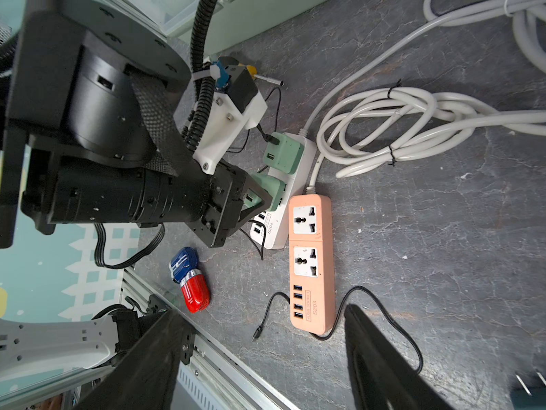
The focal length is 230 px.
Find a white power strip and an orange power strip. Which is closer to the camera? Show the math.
White power strip: at (275, 219), depth: about 33.0 cm
Orange power strip: at (309, 208), depth: about 29.8 cm
Compare the depths: 29.8 < 33.0
Closer to the camera: orange power strip
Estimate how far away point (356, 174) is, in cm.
26.7
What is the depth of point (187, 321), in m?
0.49
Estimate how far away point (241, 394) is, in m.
0.38
